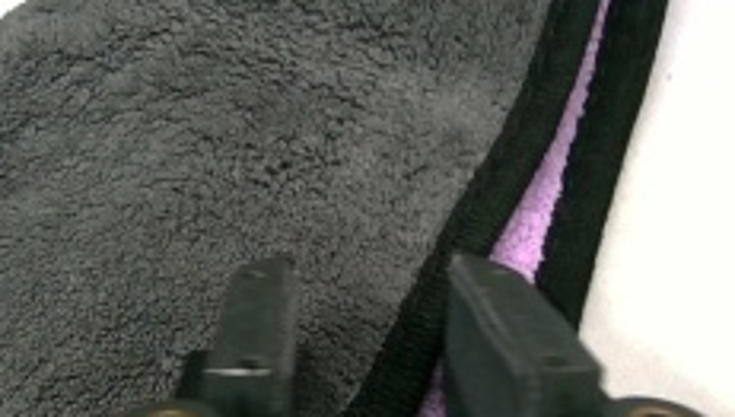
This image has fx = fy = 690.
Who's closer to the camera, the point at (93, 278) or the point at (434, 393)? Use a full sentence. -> Weighing the point at (93, 278) against the point at (434, 393) for camera distance, the nearer is the point at (434, 393).
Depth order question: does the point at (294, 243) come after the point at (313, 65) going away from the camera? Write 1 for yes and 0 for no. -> 0
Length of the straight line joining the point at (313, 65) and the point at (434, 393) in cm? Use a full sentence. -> The point at (313, 65) and the point at (434, 393) sit about 7.3cm from each other.
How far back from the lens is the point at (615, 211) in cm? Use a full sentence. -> From the viewpoint of this photo, the point at (615, 211) is 14.0cm away.
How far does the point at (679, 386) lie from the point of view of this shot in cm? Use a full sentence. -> From where the picture was taken, the point at (679, 386) is about 12.0cm away.
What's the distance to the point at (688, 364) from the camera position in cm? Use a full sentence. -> The range from the camera to the point at (688, 364) is 12.3cm.
